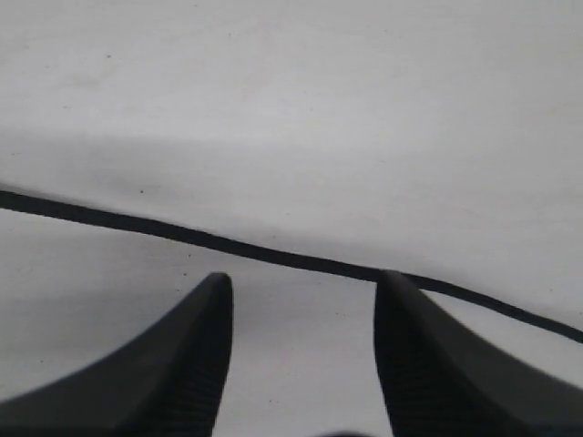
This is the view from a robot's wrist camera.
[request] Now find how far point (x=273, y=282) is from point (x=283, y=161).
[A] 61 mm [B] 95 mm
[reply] [A]
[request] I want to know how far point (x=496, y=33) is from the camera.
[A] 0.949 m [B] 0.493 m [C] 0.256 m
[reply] [C]
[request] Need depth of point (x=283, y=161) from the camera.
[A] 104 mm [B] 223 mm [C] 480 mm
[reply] [B]
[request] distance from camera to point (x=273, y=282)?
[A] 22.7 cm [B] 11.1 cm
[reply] [A]
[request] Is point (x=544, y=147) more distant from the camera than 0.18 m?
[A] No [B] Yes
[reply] [B]
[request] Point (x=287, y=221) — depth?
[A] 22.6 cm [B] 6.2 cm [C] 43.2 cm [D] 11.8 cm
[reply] [A]
